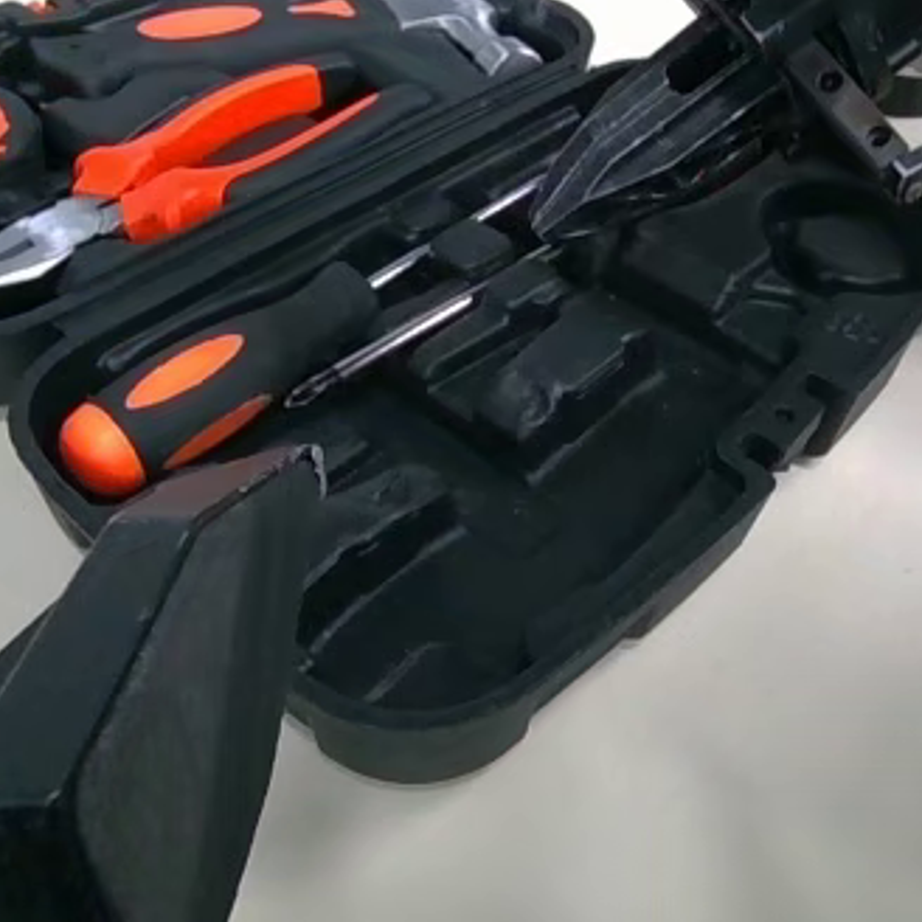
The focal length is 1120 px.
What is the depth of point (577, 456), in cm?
25.7
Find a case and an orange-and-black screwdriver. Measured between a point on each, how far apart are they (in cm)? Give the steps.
Case: pixel (541, 473), depth ≈ 25.3 cm
Orange-and-black screwdriver: pixel (167, 411), depth ≈ 23.6 cm
Offset across the image ≈ 8.0 cm
Depth offset = 25.3 - 23.6 = 1.7 cm
Total distance = √(offset across the image² + depth offset²) = √(8.0² + 1.7²) = 8.2 cm
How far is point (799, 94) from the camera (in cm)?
29.2
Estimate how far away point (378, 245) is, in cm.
29.0
